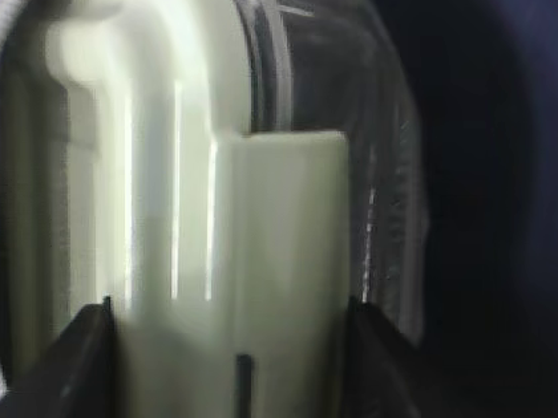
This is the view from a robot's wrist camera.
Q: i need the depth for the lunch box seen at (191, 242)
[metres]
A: 0.092 metres
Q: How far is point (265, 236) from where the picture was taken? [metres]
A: 0.091 metres
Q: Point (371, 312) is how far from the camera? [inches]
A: 4.3 inches
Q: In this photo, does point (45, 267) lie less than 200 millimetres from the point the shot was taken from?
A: yes
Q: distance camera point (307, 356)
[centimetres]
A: 9.6 centimetres
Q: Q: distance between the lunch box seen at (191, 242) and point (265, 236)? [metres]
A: 0.011 metres
